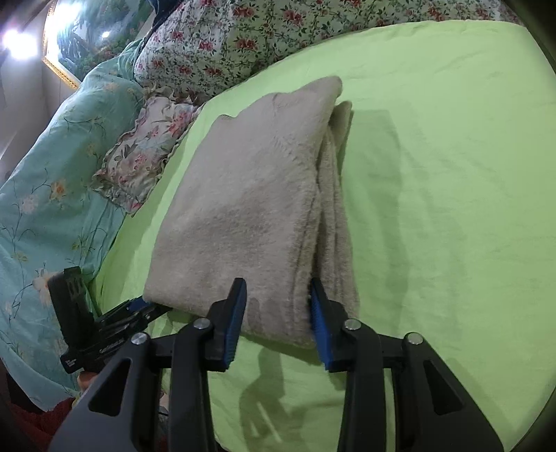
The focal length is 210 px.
Relative to the camera, the folded beige fleece garment seen at (257, 205) sits at a depth of 14.6 cm.
Given the spot at pixel (115, 184) and the lime-green bedsheet seen at (452, 174), the farther one from the lens is the spot at pixel (115, 184).
A string stretched from the spot at pixel (330, 192) to the spot at pixel (308, 199) would measure 2.0 cm.
